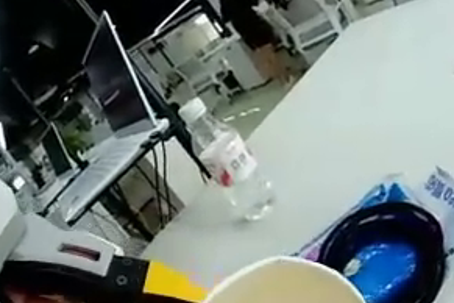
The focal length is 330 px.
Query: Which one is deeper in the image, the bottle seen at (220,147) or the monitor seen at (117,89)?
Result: The monitor.
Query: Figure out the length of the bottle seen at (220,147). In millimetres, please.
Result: 175 millimetres.
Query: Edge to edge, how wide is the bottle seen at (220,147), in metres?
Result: 0.055 metres.
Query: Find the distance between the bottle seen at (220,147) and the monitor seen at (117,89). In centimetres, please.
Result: 39.1 centimetres.
